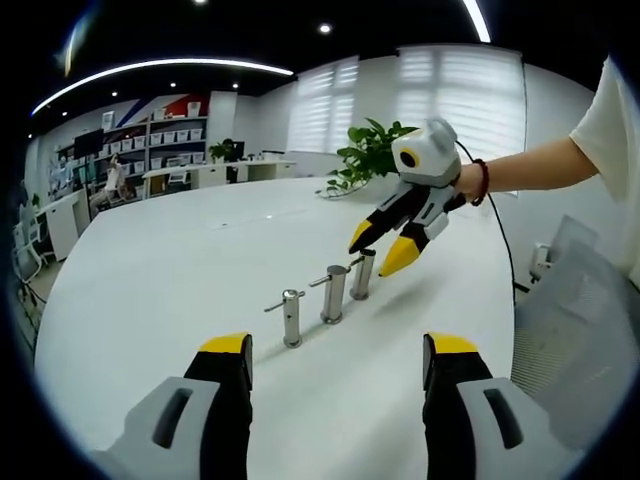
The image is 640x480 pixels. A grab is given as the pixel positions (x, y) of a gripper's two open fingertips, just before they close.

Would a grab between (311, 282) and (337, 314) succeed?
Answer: Yes

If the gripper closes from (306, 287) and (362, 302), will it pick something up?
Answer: Yes

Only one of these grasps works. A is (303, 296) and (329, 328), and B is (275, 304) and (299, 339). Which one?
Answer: B

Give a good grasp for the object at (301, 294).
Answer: [[251, 319], [324, 320]]

